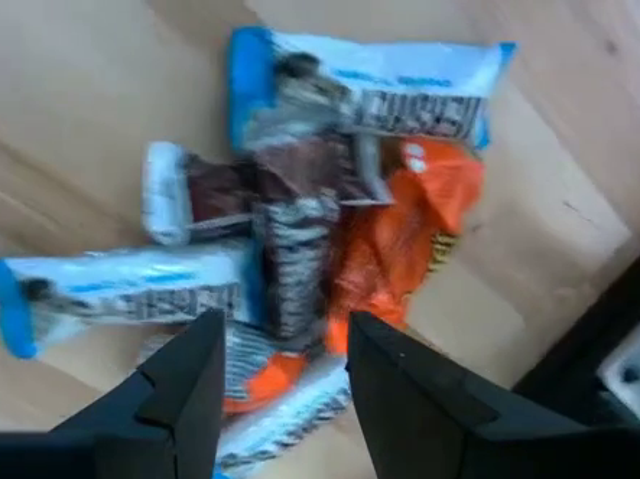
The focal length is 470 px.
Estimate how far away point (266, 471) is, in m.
0.200
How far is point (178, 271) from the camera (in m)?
0.146
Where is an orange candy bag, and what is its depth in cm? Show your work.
Position in the image: (398, 238)
Edge pixels: (331, 350), (456, 143)
Span in pixels = √((456 - 331)² + (350 - 143)²) = 242 px
Actual span ≈ 7.9 cm
Distance from the camera = focal length · actual span / span in pixels = 470 · 7.9 / 242 = 15.3 cm
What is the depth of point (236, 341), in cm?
16.1
